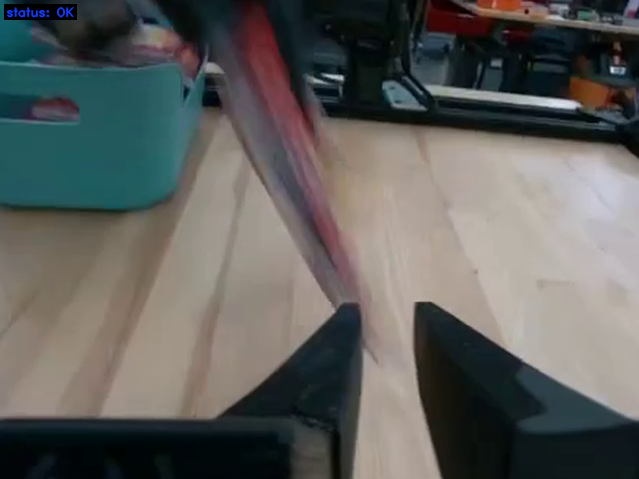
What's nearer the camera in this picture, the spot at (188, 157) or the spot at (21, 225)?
The spot at (21, 225) sits closer.
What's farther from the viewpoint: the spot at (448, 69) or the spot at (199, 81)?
The spot at (448, 69) is the farther one.
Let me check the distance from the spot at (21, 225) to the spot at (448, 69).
My estimate is 3047 mm.
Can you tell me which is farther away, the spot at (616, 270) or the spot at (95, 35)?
I'd go with the spot at (616, 270).
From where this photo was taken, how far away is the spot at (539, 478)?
Depth: 51 mm.
